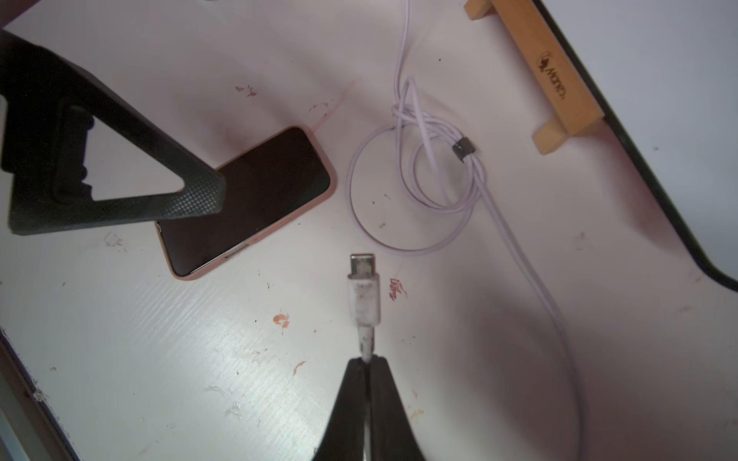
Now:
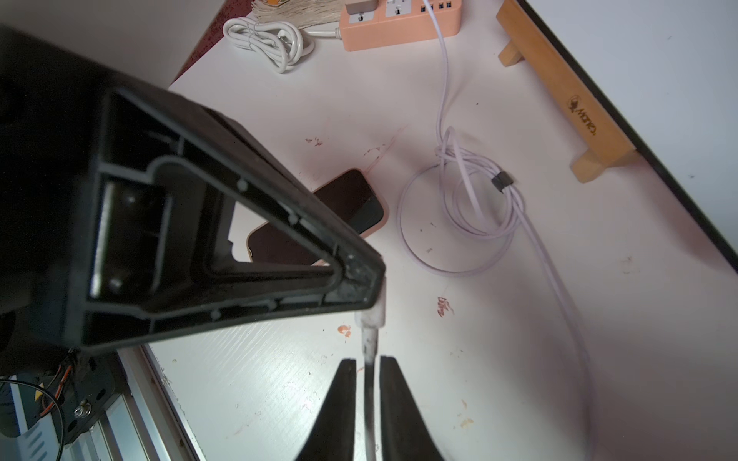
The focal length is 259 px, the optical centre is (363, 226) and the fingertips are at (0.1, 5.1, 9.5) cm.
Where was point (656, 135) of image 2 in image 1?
[625, 101]
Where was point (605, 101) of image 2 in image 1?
[577, 61]
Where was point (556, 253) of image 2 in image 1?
[515, 229]
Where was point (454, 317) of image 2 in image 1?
[408, 300]
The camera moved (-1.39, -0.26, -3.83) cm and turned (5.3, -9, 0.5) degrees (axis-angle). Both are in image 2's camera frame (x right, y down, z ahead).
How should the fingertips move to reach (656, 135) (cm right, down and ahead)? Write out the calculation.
Same point in image 1: (625, 101)
Lens distortion: small
With the camera's turn undone = (625, 101) rotated by (-5.3, 9, -0.5) degrees = (707, 105)
Disparity in x = 707 − 656 = 51 px
Pixels from centre = 707 − 363 = 344 px
Depth = (focal length × move right − pixels from centre × move ahead) / disparity = (259 × (-1.39) − 344 × (-3.83)) / 51 = (-360.01 − (-1317.52)) / 51 = 957.51 / 51 = 18.8 cm
Right of the camera ≈ 21.3 cm
Down from the camera ≈ -6.2 cm
Offset = (right, down, depth) − fingertips = (21.3, -6.2, 18.8) − (0.1, 5.1, 9.5) = (21.2, -11.3, 9.3) cm
Between the fingers? no
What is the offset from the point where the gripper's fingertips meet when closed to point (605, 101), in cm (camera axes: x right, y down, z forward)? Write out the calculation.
Same point in image 1: (577, 61)
Lens distortion: small
With the camera's turn undone = (577, 61) rotated by (-5.3, 9, -0.5) degrees = (638, 68)
Disparity in x = 638 − 605 = 33 px
Pixels from centre = 638 − 363 = 275 px
Depth = (focal length × move right − pixels from centre × move ahead) / disparity = (259 × (-1.39) − 275 × (-3.83)) / 33 = (-360.01 − (-1053.25)) / 33 = 693.24 / 33 = 21.0 cm
Right of the camera ≈ 19.7 cm
Down from the camera ≈ -9.4 cm
Offset = (right, down, depth) − fingertips = (19.7, -9.4, 21.0) − (0.1, 5.1, 9.5) = (19.6, -14.5, 11.5) cm
Between the fingers? no
